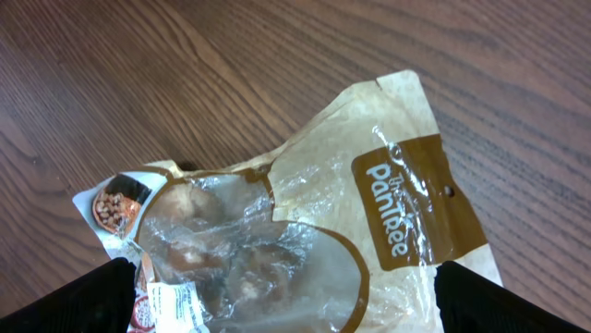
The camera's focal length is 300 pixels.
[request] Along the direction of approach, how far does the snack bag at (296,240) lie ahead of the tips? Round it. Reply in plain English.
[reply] The remaining forward travel before the fingers are even with the snack bag at (296,240) is 6 cm.
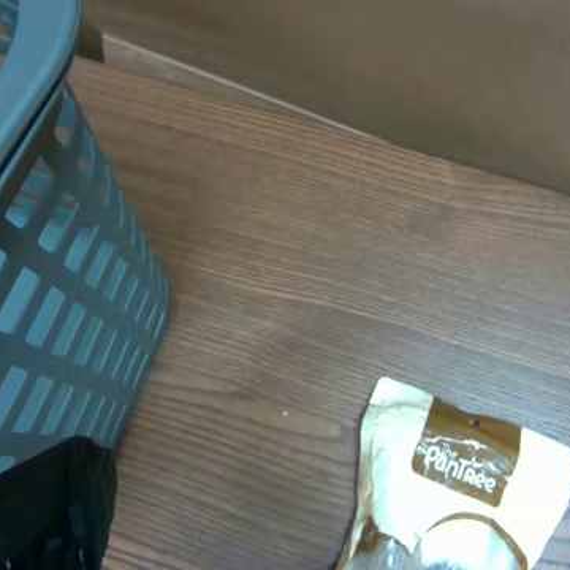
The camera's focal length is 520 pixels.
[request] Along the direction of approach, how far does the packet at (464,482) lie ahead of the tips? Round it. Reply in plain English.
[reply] The remaining forward travel before the fingers are even with the packet at (464,482) is 19 cm.
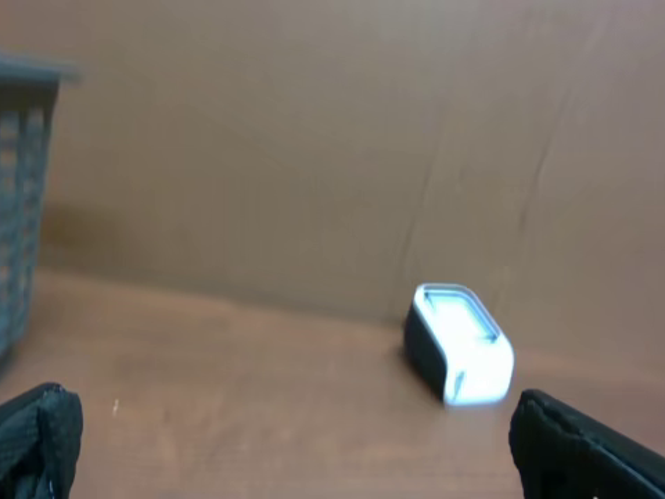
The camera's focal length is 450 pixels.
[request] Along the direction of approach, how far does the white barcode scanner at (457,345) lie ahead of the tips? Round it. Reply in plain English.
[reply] The remaining forward travel before the fingers are even with the white barcode scanner at (457,345) is 32 cm.
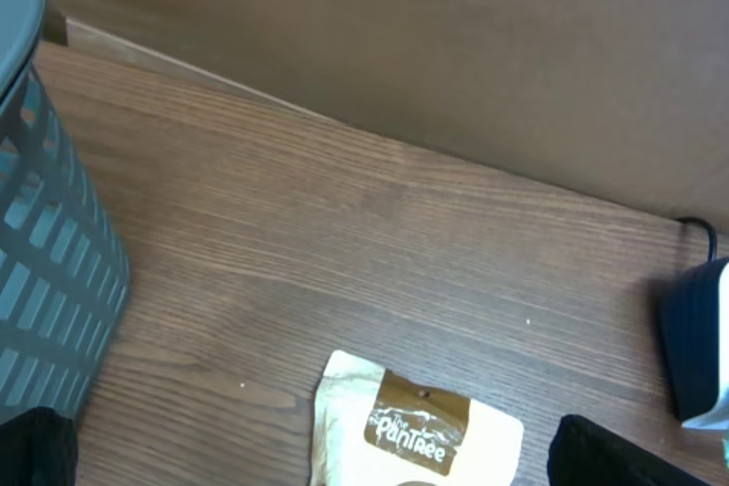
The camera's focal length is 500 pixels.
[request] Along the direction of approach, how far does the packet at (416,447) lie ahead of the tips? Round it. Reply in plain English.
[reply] The remaining forward travel before the fingers are even with the packet at (416,447) is 19 cm.
